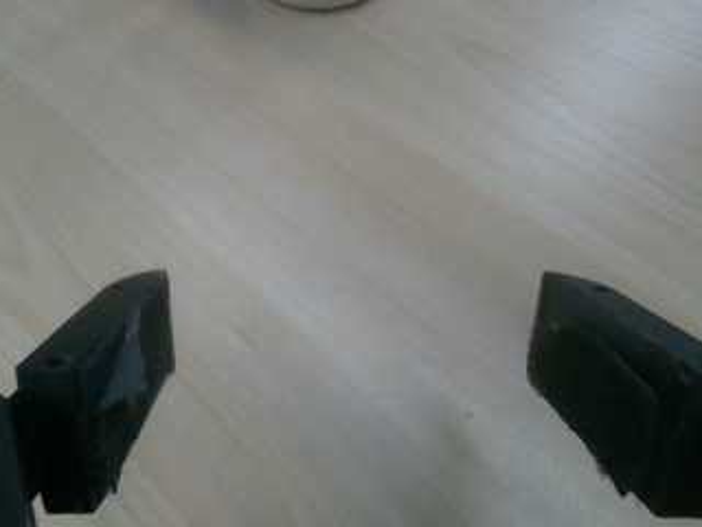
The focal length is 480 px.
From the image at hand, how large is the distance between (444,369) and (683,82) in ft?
0.559

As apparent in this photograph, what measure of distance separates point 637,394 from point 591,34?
0.207 metres

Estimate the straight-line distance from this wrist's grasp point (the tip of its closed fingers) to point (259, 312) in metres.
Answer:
0.043

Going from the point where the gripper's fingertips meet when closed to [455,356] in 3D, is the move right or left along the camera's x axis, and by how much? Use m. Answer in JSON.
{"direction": "right", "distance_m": 0.032}

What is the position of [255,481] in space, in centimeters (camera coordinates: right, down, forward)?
(-2.5, 5.7, 12.2)

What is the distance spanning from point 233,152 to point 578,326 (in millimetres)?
134

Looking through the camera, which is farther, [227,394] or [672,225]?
[672,225]

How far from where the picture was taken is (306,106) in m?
0.191

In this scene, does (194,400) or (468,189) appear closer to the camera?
(194,400)

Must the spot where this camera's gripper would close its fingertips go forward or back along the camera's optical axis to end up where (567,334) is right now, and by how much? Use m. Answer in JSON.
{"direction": "back", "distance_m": 0.024}

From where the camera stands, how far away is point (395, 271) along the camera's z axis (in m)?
0.157

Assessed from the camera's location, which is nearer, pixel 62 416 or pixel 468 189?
pixel 62 416

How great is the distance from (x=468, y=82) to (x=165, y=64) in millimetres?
130

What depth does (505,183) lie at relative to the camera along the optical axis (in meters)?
0.178

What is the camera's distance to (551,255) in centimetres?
16.5

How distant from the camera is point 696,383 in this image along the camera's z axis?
0.217 feet

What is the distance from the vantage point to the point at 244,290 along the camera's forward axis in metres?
0.149

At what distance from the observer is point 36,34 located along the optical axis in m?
0.206

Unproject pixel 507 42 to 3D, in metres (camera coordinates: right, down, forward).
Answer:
(0.069, -0.099, 0.220)

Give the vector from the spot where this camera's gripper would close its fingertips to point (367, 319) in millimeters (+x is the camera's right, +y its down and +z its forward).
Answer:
(7, 11, 35)

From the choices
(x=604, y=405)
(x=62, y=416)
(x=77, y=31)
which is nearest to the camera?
(x=62, y=416)

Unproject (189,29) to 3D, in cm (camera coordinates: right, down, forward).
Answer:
(-7.4, -10.7, 21.2)

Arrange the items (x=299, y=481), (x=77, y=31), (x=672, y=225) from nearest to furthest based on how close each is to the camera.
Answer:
(x=299, y=481) < (x=672, y=225) < (x=77, y=31)

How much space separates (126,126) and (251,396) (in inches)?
4.71

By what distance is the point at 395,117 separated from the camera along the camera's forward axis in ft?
0.629

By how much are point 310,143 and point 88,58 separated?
111 millimetres

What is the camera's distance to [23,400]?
0.059 m
